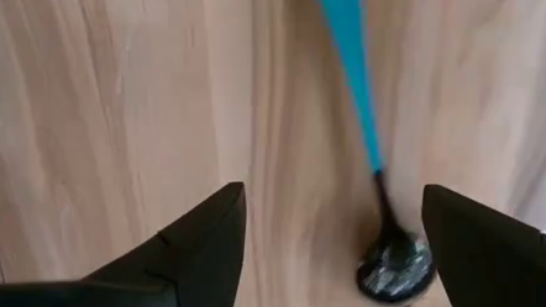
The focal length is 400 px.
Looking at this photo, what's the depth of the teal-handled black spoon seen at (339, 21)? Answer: 0.146 m
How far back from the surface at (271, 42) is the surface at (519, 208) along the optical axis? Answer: 0.033 m
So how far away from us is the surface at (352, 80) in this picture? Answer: 0.157 m
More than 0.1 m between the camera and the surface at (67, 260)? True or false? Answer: True
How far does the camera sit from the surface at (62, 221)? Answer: 0.188 m
